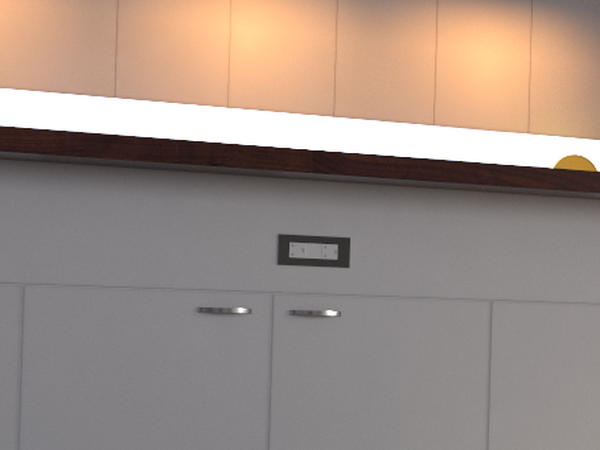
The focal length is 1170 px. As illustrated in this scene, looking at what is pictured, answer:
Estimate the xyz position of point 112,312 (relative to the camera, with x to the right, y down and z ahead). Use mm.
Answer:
(-388, 184, 2498)

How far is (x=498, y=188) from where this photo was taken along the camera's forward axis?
262 cm

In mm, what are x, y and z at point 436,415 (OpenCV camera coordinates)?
(312, 435, 2643)

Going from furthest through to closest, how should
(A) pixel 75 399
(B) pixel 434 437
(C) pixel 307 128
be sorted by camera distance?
1. (C) pixel 307 128
2. (B) pixel 434 437
3. (A) pixel 75 399

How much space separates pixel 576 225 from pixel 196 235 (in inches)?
35.6

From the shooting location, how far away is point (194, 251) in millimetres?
2547

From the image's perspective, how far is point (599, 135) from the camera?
572 cm

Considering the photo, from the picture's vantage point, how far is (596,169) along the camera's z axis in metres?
5.45

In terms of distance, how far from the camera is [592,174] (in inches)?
104

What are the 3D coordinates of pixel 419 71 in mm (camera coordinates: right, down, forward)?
(563, -717, 5527)

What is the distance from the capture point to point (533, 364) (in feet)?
8.87

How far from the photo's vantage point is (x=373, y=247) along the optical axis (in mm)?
2637

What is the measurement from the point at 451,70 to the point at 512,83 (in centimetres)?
32

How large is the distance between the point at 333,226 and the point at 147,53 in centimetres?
282

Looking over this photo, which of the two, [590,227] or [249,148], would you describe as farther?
[590,227]

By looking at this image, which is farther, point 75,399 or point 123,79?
point 123,79

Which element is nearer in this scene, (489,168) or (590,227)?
(489,168)

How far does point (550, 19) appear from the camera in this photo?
224 inches

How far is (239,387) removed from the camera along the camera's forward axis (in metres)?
2.55

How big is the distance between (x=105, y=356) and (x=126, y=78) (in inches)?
114

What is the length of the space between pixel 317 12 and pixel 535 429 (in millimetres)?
3133

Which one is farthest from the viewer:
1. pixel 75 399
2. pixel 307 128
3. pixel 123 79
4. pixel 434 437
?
pixel 307 128

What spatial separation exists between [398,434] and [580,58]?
3560 mm
